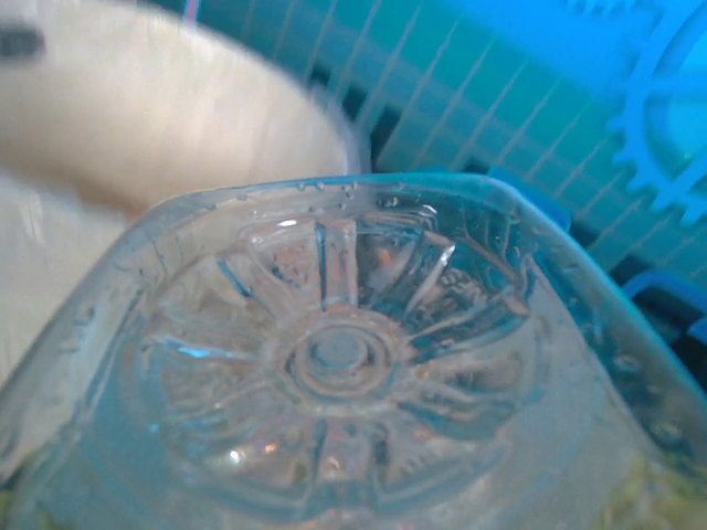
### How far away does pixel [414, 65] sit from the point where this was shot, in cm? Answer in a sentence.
In camera coordinates, pixel [414, 65] has a depth of 43.0cm.

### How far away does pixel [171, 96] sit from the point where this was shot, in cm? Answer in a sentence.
In camera coordinates, pixel [171, 96] has a depth of 38.7cm.

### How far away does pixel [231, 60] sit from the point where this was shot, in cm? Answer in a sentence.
In camera coordinates, pixel [231, 60] has a depth of 37.2cm.

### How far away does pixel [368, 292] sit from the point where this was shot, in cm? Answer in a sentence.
In camera coordinates, pixel [368, 292] has a depth of 17.9cm.

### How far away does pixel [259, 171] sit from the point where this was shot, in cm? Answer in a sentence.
In camera coordinates, pixel [259, 171] has a depth of 40.4cm.

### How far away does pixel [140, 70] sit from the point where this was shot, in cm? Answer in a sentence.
In camera coordinates, pixel [140, 70] has a depth of 36.5cm.

